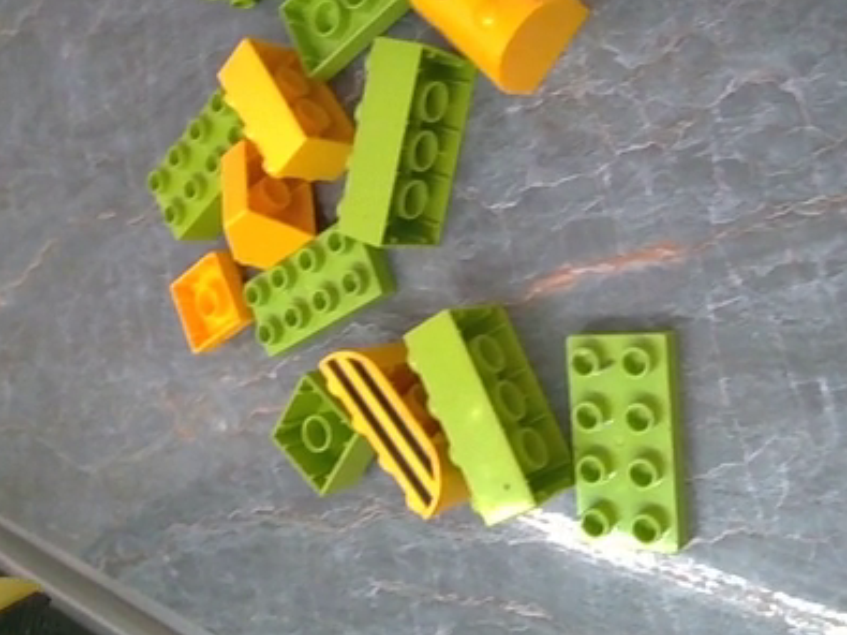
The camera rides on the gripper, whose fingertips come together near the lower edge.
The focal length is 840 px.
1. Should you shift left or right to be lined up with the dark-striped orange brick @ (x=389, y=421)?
left
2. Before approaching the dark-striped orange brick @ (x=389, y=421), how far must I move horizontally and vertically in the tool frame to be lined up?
25 mm left, 77 mm down
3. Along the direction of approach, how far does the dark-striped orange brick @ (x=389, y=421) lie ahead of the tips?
153 mm
